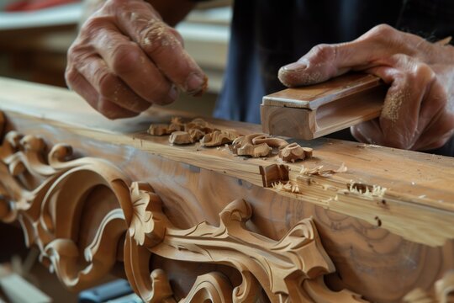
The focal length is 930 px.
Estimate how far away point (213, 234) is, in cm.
68.2
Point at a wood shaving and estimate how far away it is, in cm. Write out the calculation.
Pixel: (322, 172)
Opposite edges: (299, 172), (346, 169)
Apparent size = sqrt((346 - 299)^2 + (172 - 169)^2) = 47 px
Actual size ≈ 3.3 cm
Depth = focal length * actual size / apparent size = 930 * 3.3 / 47 = 65.3 cm
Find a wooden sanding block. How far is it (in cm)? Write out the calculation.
Pixel: (323, 106)
Opposite edges: (262, 121), (385, 91)
Apparent size = sqrt((385 - 262)^2 + (121 - 91)^2) = 127 px
Actual size ≈ 9.8 cm
Depth = focal length * actual size / apparent size = 930 * 9.8 / 127 = 71.8 cm
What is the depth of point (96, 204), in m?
0.83
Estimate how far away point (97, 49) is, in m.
0.82
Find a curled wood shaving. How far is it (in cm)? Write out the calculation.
Pixel: (256, 145)
Opposite edges: (231, 146), (287, 142)
Apparent size = sqrt((287 - 231)^2 + (146 - 142)^2) = 56 px
Actual size ≈ 4.3 cm
Depth = focal length * actual size / apparent size = 930 * 4.3 / 56 = 71.4 cm
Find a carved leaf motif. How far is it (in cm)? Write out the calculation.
Pixel: (145, 215)
Opposite edges: (141, 183), (150, 245)
Apparent size = sqrt((150 - 141)^2 + (245 - 183)^2) = 63 px
Actual size ≈ 4.9 cm
Depth = focal length * actual size / apparent size = 930 * 4.9 / 63 = 72.3 cm
